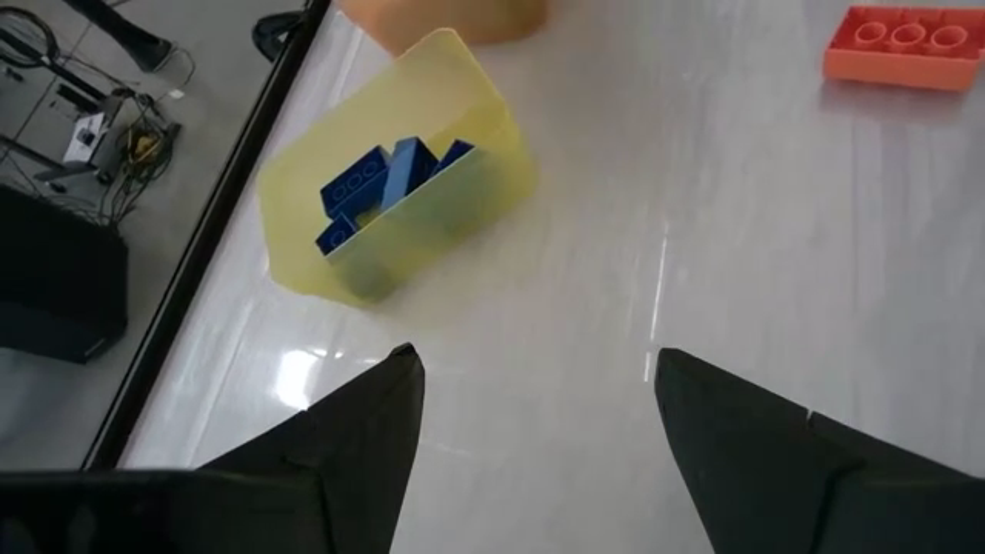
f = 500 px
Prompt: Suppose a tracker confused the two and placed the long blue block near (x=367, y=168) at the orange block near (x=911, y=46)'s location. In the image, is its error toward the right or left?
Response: Right.

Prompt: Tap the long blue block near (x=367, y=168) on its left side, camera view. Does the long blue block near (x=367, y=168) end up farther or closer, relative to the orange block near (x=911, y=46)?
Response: Closer.

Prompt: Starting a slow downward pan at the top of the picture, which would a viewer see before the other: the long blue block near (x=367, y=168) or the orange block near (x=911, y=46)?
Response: The orange block.

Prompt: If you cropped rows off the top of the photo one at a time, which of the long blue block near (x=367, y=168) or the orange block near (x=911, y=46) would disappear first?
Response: The orange block.

